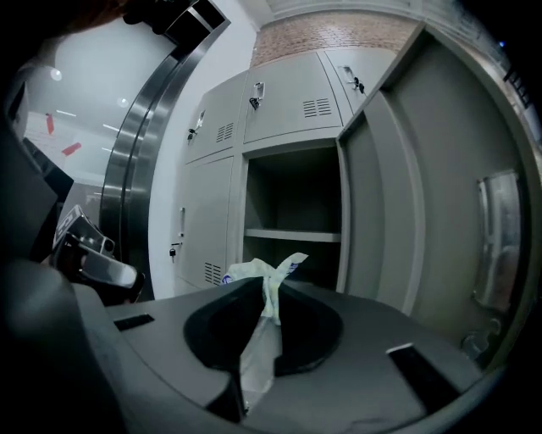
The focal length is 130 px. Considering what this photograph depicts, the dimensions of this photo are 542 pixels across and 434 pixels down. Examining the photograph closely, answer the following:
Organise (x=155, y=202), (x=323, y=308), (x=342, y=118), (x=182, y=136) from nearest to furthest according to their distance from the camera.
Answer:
1. (x=323, y=308)
2. (x=342, y=118)
3. (x=155, y=202)
4. (x=182, y=136)

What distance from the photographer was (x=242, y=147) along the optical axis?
337 millimetres

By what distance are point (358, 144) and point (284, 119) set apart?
20.6 cm

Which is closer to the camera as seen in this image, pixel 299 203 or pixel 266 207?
pixel 266 207

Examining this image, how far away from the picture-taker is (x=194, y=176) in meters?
0.415

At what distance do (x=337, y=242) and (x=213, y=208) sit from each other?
0.344 m

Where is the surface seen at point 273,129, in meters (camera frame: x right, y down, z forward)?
(0.010, -0.229, 0.302)

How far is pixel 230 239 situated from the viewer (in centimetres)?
32.7

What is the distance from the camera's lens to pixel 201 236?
1.228 ft

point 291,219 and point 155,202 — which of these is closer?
point 155,202

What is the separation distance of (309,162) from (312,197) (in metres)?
0.281

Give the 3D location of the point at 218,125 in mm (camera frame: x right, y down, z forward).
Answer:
(-186, -331, 391)

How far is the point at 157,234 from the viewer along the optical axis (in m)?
0.406

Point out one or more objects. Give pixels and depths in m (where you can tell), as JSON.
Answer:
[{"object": "swung-out door", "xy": [440, 211]}, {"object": "shelf", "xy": [293, 235], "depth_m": 0.316}]

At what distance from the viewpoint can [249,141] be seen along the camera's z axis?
1.081 feet

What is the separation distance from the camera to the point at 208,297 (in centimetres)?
6.3

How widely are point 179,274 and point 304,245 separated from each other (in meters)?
0.590

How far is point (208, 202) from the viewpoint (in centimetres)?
37.1
